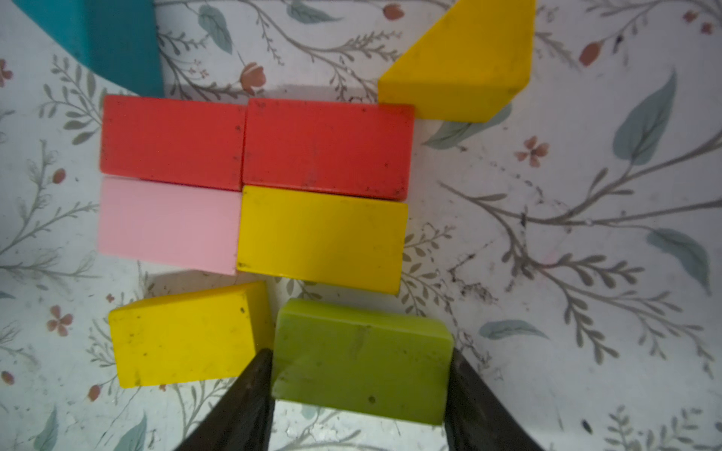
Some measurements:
Q: Compute the depth of the surface at (75, 307) in camera coordinates. Report lengths in centimeters. Answer in a sentence.
A: It's 12.0 cm away.
Q: Give the 3D distance separating the surface at (528, 251) and the surface at (556, 237). Report lengths in centimeters. Tell me briefly.
A: About 1.1 cm.
Q: Find a teal triangle. Give the pixel, then the depth in centimeters. Not visible? Then just say 'not visible'.
A: (97, 40), 8.6 cm
Q: Find a tilted yellow block. Give the pixel, then the depth in centimeters. Not visible? Then just say 'not visible'.
A: (183, 336), 9.8 cm
Q: Find a yellow triangle. Give the pixel, then the depth in centimeters. Not visible? Then just say 'not visible'.
A: (465, 66), 6.9 cm
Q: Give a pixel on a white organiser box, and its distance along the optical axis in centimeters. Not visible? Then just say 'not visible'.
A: not visible
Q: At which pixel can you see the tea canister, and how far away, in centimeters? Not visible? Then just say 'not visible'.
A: not visible
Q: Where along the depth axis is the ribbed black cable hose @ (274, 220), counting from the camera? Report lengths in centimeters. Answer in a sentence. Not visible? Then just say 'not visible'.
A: not visible
